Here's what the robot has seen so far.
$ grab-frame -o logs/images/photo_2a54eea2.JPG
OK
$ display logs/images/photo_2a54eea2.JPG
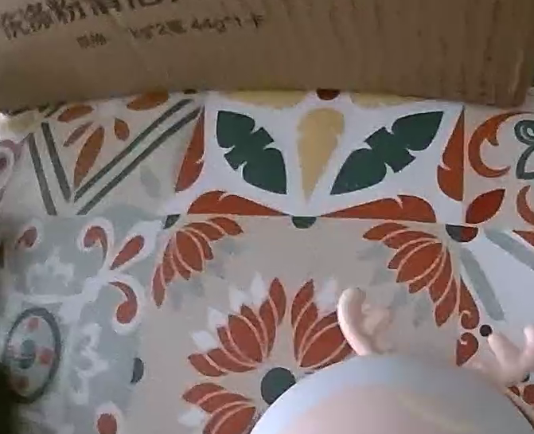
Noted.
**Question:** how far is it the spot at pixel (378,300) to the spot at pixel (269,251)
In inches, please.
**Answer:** 1.4 inches

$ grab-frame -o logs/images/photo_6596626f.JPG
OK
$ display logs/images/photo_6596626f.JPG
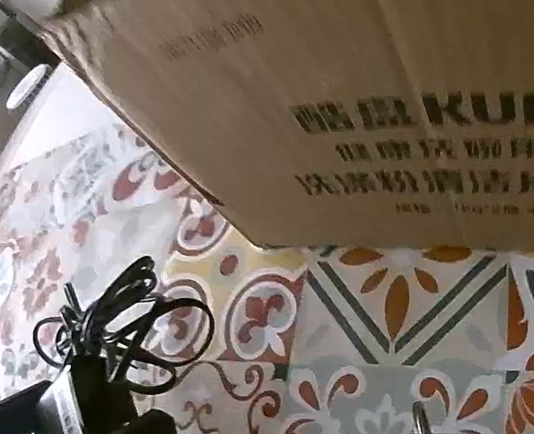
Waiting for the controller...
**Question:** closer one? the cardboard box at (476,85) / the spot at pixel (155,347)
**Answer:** The cardboard box at (476,85)

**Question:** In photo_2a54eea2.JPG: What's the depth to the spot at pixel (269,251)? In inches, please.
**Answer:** 5.6 inches

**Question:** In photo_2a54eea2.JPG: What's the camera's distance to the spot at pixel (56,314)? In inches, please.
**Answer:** 6.2 inches

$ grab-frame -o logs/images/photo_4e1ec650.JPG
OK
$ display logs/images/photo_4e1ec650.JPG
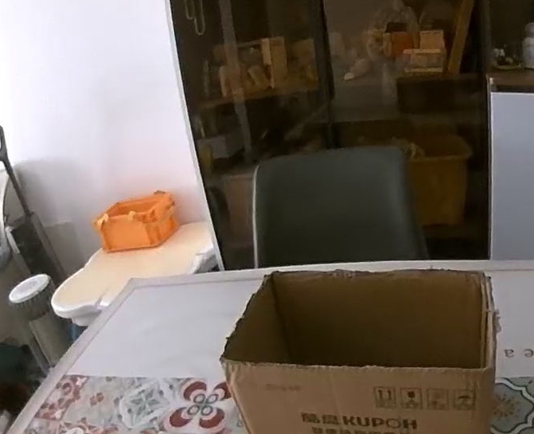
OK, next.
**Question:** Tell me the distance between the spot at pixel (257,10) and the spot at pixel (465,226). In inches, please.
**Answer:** 35.5 inches

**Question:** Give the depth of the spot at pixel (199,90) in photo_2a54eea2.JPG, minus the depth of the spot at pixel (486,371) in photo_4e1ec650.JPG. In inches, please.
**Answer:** -5.6 inches

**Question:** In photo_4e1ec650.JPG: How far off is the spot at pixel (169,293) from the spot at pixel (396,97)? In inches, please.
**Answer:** 32.9 inches

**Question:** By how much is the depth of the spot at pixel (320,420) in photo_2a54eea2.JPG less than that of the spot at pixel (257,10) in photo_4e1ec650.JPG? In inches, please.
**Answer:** 50.2 inches

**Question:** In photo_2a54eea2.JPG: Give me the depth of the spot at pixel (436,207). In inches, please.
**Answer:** 5.3 inches

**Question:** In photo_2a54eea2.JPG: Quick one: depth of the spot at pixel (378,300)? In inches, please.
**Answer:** 5.0 inches

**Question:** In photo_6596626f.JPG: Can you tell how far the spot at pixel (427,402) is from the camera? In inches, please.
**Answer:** 6.6 inches

